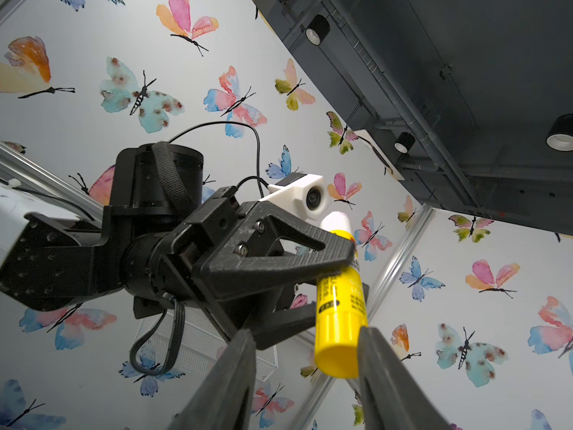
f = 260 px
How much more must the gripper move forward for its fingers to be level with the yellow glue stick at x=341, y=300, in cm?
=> Roughly 2.1 centimeters ahead of the tips.
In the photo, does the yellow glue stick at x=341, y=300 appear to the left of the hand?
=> No.
